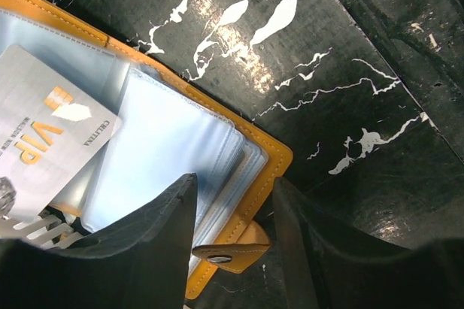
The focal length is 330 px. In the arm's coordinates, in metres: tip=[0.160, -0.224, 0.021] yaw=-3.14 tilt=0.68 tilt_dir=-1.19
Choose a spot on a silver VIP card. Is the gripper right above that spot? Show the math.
Silver VIP card: pixel (31, 141)
Spot straight below the gripper: (233, 182)
Error right in the picture ≈ -0.091 m
Error up in the picture ≈ 0.018 m
Picture right, in the arm's axes = (cos(yaw), sin(yaw)) = (cos(-3.14), sin(-3.14)) = (-1.000, -0.002)
Picture up, in the arm's axes = (-sin(yaw), cos(yaw)) = (0.002, -1.000)
Move = error right × picture right + error up × picture up = -0.091 × (-1.000, -0.002) + 0.018 × (0.002, -1.000) = (0.091, -0.018) m
Target = tip + move = (0.160, -0.224) + (0.091, -0.018) = (0.251, -0.242) m
Length of the move = √(0.091² + (-0.018)²) = 0.093 m
Lined up (within 0.02 m)? 0.093 ≥ 0.02, so no
